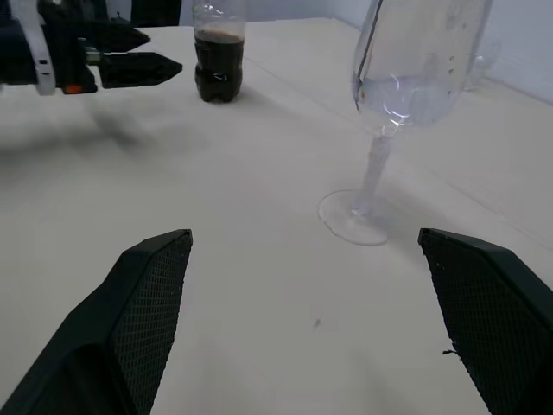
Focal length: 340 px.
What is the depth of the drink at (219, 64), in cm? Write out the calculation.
Actual size ≈ 7.6 cm
Edge pixels: (219, 31), (219, 99)
Apparent size = 99 − 31 = 68 px
Distance from the camera = focal length × actual size / apparent size = 340 × 7.6 / 68 = 38.0 cm
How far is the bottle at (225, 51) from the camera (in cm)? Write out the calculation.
Actual size ≈ 5.4 cm
Edge pixels: (196, 51), (243, 51)
Apparent size = 243 − 196 = 47 px
Distance from the camera = focal length × actual size / apparent size = 340 × 5.4 / 47 = 39.1 cm
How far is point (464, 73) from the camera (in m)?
0.19
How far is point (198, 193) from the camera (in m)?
0.29
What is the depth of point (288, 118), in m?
0.41
